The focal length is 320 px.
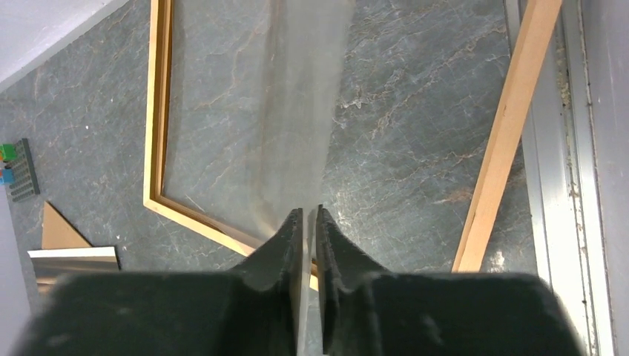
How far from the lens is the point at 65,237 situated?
2.159 ft

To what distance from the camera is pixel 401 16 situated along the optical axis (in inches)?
10.83

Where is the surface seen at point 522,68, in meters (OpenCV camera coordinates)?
(0.151, -0.080, 0.229)

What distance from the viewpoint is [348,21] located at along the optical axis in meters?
0.300

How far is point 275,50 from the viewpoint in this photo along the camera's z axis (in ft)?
1.123

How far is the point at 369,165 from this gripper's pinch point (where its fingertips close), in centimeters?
16.9

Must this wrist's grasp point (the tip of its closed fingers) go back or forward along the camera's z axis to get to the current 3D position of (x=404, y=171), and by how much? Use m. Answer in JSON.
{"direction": "forward", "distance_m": 0.140}

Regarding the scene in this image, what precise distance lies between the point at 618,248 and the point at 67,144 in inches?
31.48

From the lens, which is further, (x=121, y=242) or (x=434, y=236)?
(x=121, y=242)

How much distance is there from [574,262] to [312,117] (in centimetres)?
25.1

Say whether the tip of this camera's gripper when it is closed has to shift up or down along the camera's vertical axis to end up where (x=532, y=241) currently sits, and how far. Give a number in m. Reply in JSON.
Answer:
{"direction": "down", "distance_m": 0.032}

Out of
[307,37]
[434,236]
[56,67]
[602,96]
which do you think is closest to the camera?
[602,96]

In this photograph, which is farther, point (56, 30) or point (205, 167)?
point (56, 30)

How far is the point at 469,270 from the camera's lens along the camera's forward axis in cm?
26.6

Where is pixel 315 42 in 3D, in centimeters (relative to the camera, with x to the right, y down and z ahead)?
(0.3, -13.5, 31.7)

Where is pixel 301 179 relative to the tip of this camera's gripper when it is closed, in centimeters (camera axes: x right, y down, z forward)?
(-1.1, -1.7, 19.8)

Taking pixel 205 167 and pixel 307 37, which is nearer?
pixel 307 37

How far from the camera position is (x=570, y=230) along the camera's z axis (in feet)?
0.783

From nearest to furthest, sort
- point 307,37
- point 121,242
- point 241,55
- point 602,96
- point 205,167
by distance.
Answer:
point 602,96
point 307,37
point 241,55
point 205,167
point 121,242

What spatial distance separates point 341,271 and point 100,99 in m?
0.603

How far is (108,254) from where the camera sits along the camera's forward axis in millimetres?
574

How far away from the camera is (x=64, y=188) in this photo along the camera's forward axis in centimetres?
64.3

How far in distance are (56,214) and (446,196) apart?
0.769 metres

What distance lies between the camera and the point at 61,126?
24.27 inches

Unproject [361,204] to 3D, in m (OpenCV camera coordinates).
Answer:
(0.048, 0.025, 0.315)

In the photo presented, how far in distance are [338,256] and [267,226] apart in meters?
0.301

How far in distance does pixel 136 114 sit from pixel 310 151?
1.027 ft
